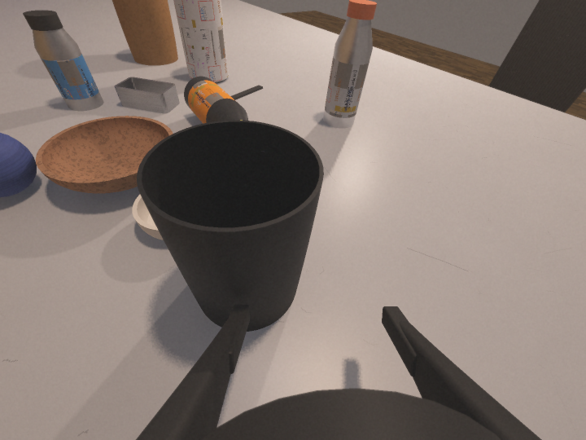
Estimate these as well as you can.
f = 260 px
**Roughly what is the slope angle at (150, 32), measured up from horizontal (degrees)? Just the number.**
88

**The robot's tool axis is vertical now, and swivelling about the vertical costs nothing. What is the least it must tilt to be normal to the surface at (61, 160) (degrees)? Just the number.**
53

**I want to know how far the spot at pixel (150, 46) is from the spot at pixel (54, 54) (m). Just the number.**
0.188

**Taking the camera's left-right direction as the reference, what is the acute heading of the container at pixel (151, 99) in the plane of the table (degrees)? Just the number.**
11

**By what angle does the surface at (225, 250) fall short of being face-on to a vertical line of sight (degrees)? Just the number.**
89

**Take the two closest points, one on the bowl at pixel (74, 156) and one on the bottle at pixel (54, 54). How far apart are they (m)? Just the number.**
0.105

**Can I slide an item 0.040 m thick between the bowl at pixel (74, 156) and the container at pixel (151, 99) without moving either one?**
yes

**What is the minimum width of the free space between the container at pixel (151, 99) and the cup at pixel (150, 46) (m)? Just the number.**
0.127

